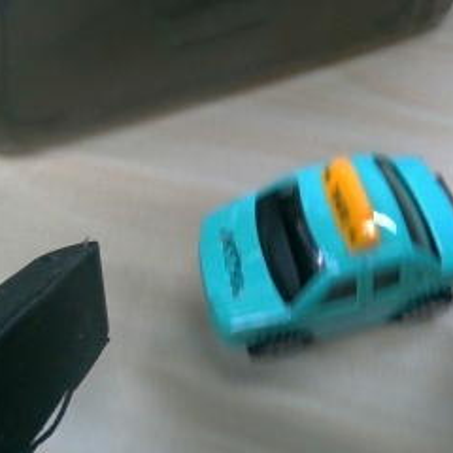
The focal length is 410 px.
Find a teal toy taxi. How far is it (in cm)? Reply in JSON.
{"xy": [344, 246], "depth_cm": 8.4}
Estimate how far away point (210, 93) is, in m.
0.15
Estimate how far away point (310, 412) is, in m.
0.10
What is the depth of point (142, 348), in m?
0.11
